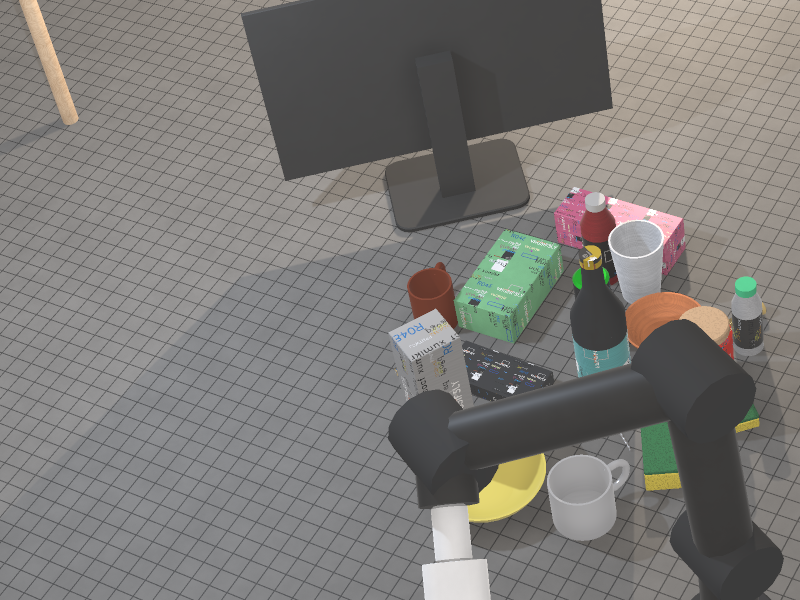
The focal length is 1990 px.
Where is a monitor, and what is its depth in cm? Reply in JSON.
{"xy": [426, 91], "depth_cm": 305.1}
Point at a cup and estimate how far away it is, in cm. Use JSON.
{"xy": [637, 258], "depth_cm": 289.7}
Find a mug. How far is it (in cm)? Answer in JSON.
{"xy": [433, 293], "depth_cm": 303.3}
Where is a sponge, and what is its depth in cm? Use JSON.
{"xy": [659, 458], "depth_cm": 272.1}
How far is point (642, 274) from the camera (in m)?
2.926
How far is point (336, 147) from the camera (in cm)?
313.5
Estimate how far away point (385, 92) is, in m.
3.074
